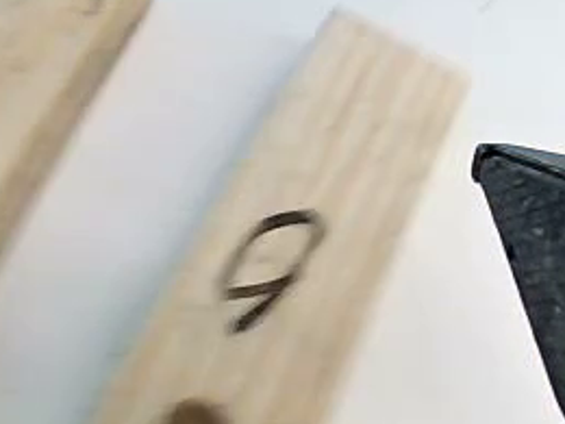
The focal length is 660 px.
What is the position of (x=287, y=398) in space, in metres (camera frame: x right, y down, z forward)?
(0.000, 0.032, 0.121)

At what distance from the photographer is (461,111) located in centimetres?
17.8

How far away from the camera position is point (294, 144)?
0.474 ft

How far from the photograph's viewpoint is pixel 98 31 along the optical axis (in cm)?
15.3

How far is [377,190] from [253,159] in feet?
0.086

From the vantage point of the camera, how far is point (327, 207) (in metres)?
0.138

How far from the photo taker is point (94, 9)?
0.513 feet

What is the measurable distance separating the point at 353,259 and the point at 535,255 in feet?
0.147

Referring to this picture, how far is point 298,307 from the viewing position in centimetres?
12.8

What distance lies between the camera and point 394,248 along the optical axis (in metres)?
0.136

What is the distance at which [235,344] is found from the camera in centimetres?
12.4

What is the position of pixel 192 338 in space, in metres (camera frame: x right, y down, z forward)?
(-0.017, 0.023, 0.123)

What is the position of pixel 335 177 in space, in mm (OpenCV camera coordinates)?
(11, -8, 142)

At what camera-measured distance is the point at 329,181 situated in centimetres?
14.1
